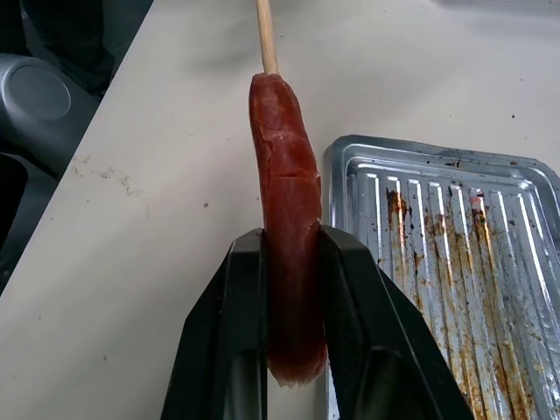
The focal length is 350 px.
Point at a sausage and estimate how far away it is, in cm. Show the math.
Pixel: (289, 174)
Edge pixels: (279, 76), (302, 383)
Size in pixels = √((302 - 279)² + (383 - 76)²) = 308 px
Physical size ≈ 8.5 cm
Depth = focal length × physical size / size in pixels = 350 × 8.5 / 308 = 9.7 cm
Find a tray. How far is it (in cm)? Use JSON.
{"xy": [459, 225], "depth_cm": 19.4}
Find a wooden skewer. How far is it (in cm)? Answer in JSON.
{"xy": [273, 61], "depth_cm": 12.1}
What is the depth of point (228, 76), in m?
0.224
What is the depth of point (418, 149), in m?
0.204
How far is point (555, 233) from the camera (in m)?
0.194
